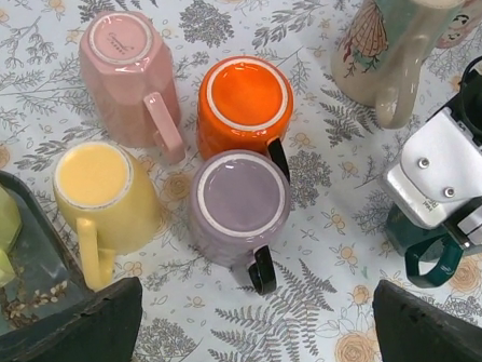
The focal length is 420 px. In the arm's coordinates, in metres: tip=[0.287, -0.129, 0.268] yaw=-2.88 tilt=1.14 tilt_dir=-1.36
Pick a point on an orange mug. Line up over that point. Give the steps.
Orange mug: pixel (245, 93)
Where the gripper would land: (222, 329)
Gap right in the image ≈ 0.009 m
Gap up in the image ≈ 0.194 m
Image right, in the arm's axes = (cos(yaw), sin(yaw)) = (cos(-2.88), sin(-2.88)) = (-0.966, -0.259)
Image up, in the arm's axes = (-sin(yaw), cos(yaw)) = (0.259, -0.966)
Move = gap right × image right + gap up × image up = 0.009 × (-0.966, -0.259) + 0.194 × (0.259, -0.966) = (0.042, -0.190) m
Target = tip + move = (0.287, -0.129) + (0.042, -0.190) = (0.329, -0.319) m
Distance to move = √(0.042² + (-0.190)²) = 0.195 m
Lined up before moving (within 0.02 m)? 0.195 ≥ 0.02, so no
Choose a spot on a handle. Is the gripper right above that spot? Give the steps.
Handle: pixel (170, 142)
Where the gripper would land: (222, 329)
Gap right in the image ≈ -0.053 m
Gap up in the image ≈ 0.156 m
Image right, in the arm's axes = (cos(yaw), sin(yaw)) = (cos(-2.88), sin(-2.88)) = (-0.966, -0.259)
Image up, in the arm's axes = (-sin(yaw), cos(yaw)) = (0.259, -0.966)
Move = gap right × image right + gap up × image up = -0.053 × (-0.966, -0.259) + 0.156 × (0.259, -0.966) = (0.092, -0.137) m
Target = tip + move = (0.287, -0.129) + (0.092, -0.137) = (0.379, -0.266) m
Distance to move = √(0.092² + (-0.137)²) = 0.165 m
Lined up (within 0.02 m)? 0.165 ≥ 0.02, so no
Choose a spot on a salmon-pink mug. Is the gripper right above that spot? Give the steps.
Salmon-pink mug: pixel (125, 58)
Where the gripper would land: (222, 329)
Gap right in the image ≈ -0.087 m
Gap up in the image ≈ 0.196 m
Image right, in the arm's axes = (cos(yaw), sin(yaw)) = (cos(-2.88), sin(-2.88)) = (-0.966, -0.259)
Image up, in the arm's axes = (-sin(yaw), cos(yaw)) = (0.259, -0.966)
Move = gap right × image right + gap up × image up = -0.087 × (-0.966, -0.259) + 0.196 × (0.259, -0.966) = (0.135, -0.167) m
Target = tip + move = (0.287, -0.129) + (0.135, -0.167) = (0.422, -0.296) m
Distance to move = √(0.135² + (-0.167)²) = 0.215 m
Lined up (within 0.02 m)? 0.215 ≥ 0.02, so no
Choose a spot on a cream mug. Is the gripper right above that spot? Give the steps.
Cream mug: pixel (106, 199)
Where the gripper would land: (222, 329)
Gap right in the image ≈ -0.091 m
Gap up in the image ≈ 0.084 m
Image right, in the arm's axes = (cos(yaw), sin(yaw)) = (cos(-2.88), sin(-2.88)) = (-0.966, -0.259)
Image up, in the arm's axes = (-sin(yaw), cos(yaw)) = (0.259, -0.966)
Move = gap right × image right + gap up × image up = -0.091 × (-0.966, -0.259) + 0.084 × (0.259, -0.966) = (0.110, -0.058) m
Target = tip + move = (0.287, -0.129) + (0.110, -0.058) = (0.397, -0.187) m
Distance to move = √(0.110² + (-0.058)²) = 0.124 m
Lined up (within 0.02 m)? 0.124 ≥ 0.02, so no
